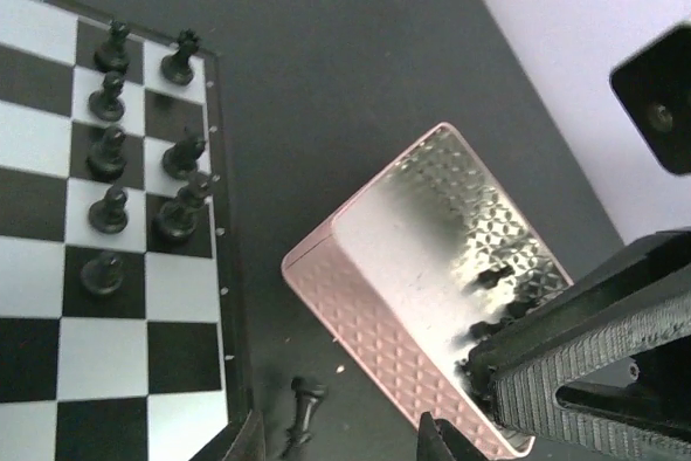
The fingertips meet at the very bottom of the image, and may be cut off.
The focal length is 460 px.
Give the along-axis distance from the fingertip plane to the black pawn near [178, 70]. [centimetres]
19.4 centimetres
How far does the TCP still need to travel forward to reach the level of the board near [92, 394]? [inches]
2.5 inches
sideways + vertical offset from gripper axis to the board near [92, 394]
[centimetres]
left: 9.5 centimetres and down: 4.1 centimetres
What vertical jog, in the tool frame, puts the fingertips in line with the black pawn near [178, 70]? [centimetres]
up: 6.9 centimetres
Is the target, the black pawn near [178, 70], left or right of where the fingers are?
left
